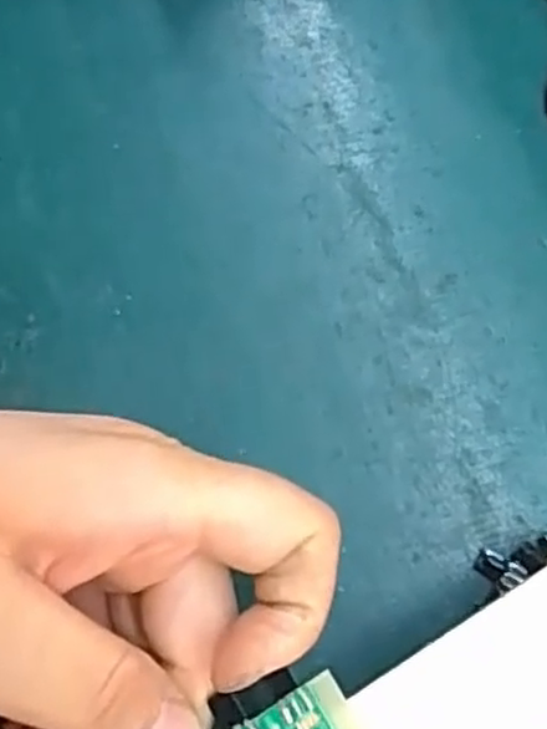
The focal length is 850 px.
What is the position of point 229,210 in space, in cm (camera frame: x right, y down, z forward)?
(-1.2, -4.3, 23.8)

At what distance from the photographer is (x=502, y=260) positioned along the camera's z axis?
23.5cm

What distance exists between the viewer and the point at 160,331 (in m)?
0.232

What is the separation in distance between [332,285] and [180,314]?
0.042 m

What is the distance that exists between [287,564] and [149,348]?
81 mm

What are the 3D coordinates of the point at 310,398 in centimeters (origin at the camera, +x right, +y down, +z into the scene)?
(1.0, 0.9, 22.8)

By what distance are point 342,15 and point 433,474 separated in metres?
0.140

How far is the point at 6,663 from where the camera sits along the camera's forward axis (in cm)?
14.8

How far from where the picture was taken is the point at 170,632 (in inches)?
6.98

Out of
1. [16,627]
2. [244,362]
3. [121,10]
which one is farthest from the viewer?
[121,10]

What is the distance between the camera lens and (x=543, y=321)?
230mm

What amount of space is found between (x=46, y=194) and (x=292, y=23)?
0.090 metres

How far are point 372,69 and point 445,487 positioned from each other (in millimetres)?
124

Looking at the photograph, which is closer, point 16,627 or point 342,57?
point 16,627

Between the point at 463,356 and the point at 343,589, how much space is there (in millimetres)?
68

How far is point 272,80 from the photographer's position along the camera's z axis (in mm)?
249

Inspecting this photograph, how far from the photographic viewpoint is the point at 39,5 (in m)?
0.255

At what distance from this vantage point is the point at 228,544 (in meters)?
0.167

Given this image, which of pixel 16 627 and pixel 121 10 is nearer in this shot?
pixel 16 627

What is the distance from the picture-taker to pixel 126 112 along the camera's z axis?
0.247 meters

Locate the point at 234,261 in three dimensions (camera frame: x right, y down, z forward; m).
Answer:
(-0.011, -0.028, 0.235)

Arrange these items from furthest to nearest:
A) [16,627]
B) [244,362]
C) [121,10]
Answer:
[121,10], [244,362], [16,627]
